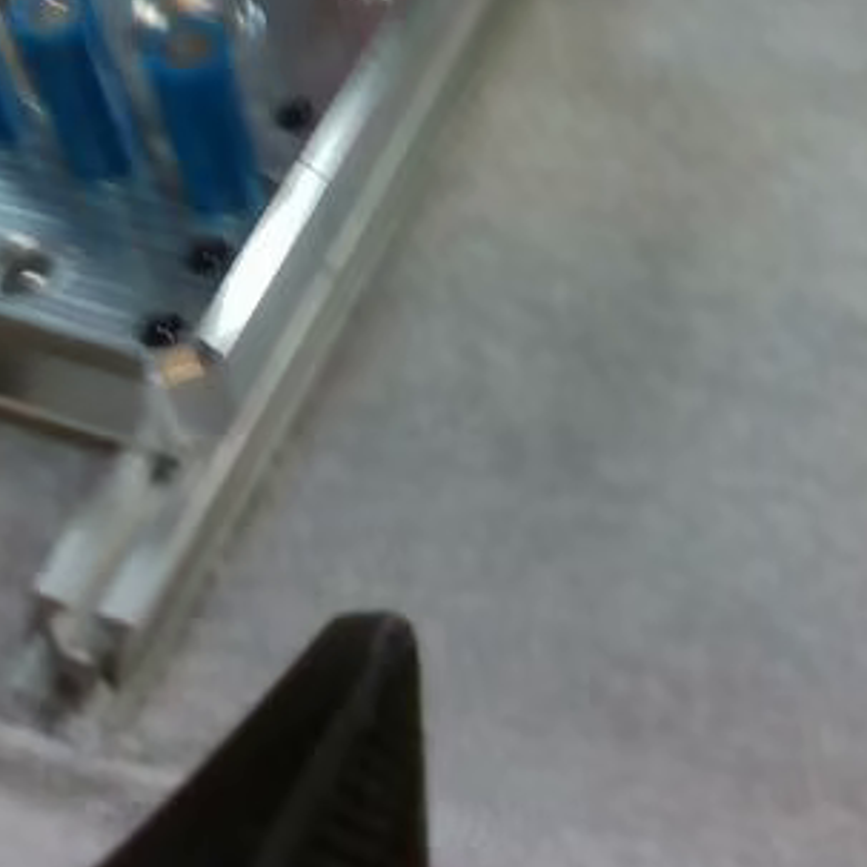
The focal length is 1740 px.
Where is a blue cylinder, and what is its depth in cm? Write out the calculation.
Position in the image: (193, 75)
Endpoints: (165, 126), (245, 105)
Span in the image = sqrt((245 - 165)**2 + (126 - 105)**2) = 83 px
Physical span ~ 1.8 cm
Depth = focal length * physical span / span in the image = 1740 * 1.8 / 83 = 37.7 cm
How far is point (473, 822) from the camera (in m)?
0.367
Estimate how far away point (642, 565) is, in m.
0.405
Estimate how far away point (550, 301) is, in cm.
45.2
